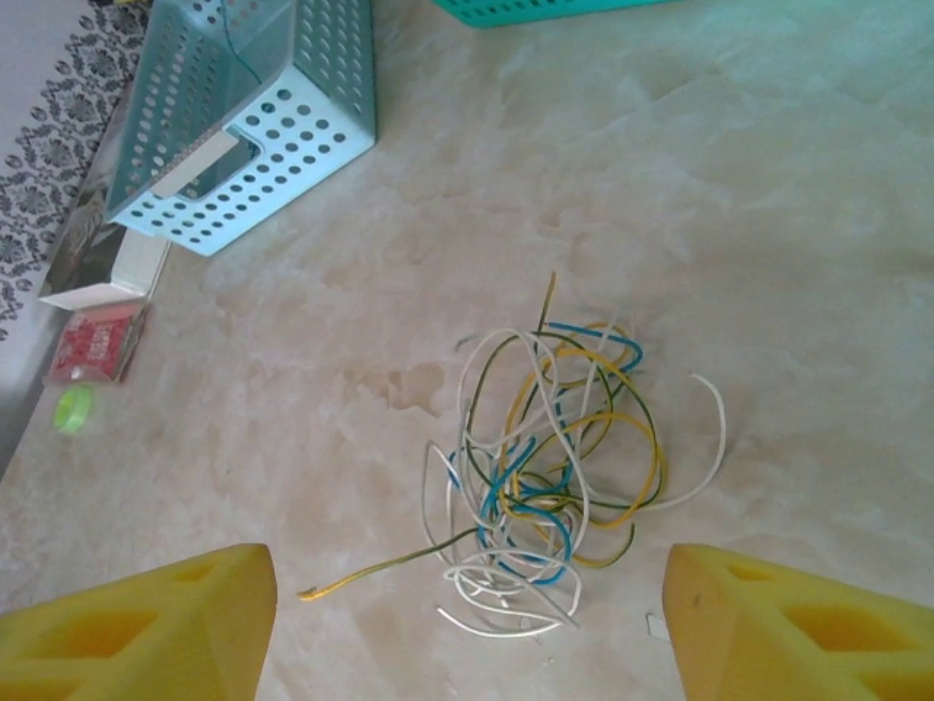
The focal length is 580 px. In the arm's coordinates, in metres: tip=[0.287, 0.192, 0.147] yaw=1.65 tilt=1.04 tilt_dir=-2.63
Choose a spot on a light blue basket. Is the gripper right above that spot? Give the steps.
Light blue basket: pixel (251, 108)
Going straight down, the gripper lands at: (698, 601)
Offset right in the picture ≈ -0.187 m
Offset up in the picture ≈ 0.273 m
Picture right, in the arm's axes = (cos(yaw), sin(yaw)) = (cos(1.65), sin(1.65)) = (-0.079, 0.997)
Picture up, in the arm's axes = (-sin(yaw), cos(yaw)) = (-0.997, -0.079)
Move = offset right × picture right + offset up × picture up = -0.187 × (-0.079, 0.997) + 0.273 × (-0.997, -0.079) = (-0.257, -0.208) m
Target = tip + move = (0.287, 0.192) + (-0.257, -0.208) = (0.030, -0.016) m
Length of the move = √((-0.257)² + (-0.208)²) = 0.331 m
Lined up (within 0.02 m)? 0.331 ≥ 0.02, so no
